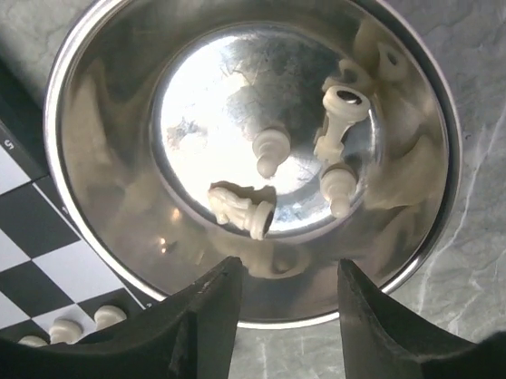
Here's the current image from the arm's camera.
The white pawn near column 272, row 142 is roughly 1.5 centimeters across.
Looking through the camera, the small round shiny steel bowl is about 15.1 centimeters away.
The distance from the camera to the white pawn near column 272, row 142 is 16.5 centimeters.
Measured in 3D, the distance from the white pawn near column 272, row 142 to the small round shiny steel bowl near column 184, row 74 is 4.3 centimeters.
